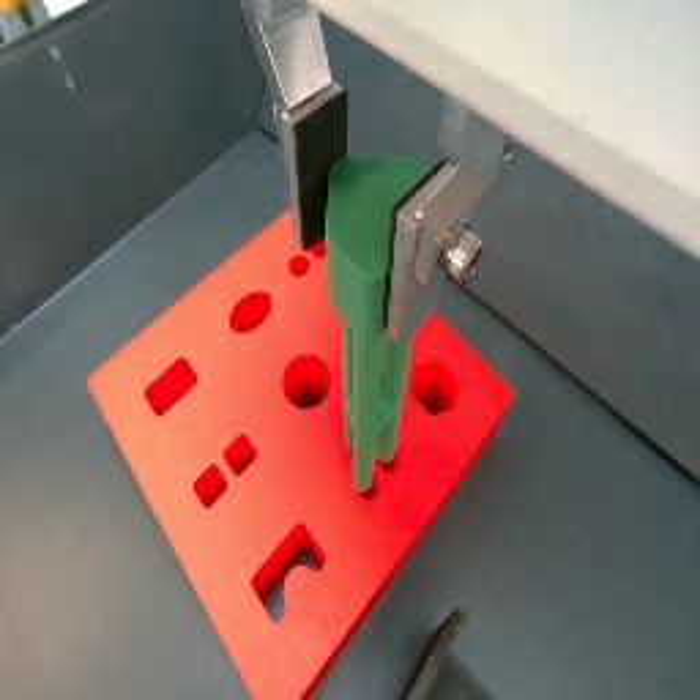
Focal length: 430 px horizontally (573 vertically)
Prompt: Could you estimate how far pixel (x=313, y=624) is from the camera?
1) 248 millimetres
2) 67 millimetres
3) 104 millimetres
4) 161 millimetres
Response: 1

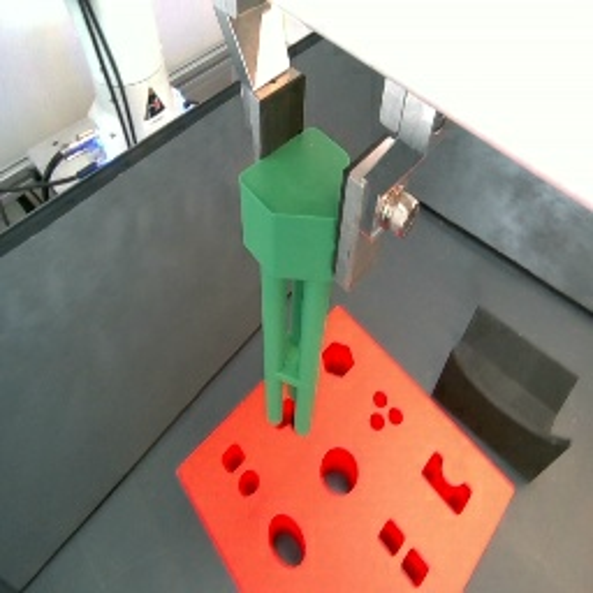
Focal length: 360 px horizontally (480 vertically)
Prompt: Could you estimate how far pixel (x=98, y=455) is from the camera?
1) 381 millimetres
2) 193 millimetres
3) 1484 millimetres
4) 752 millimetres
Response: 1

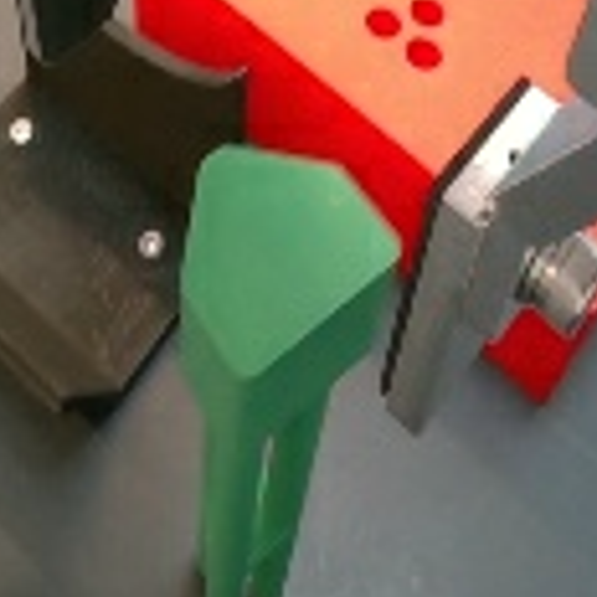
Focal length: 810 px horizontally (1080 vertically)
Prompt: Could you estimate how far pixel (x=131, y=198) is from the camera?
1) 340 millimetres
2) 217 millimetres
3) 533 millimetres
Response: 1

